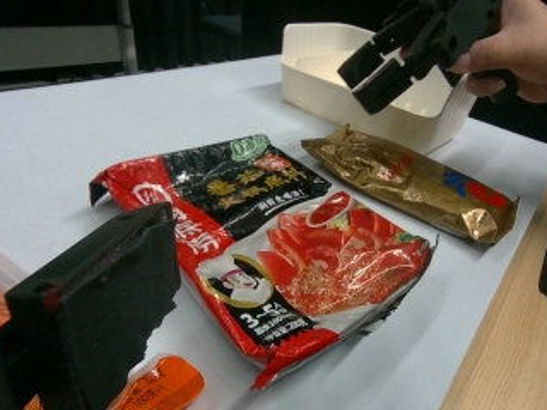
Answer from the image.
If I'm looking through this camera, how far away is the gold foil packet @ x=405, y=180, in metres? Somewhere near 0.329m.
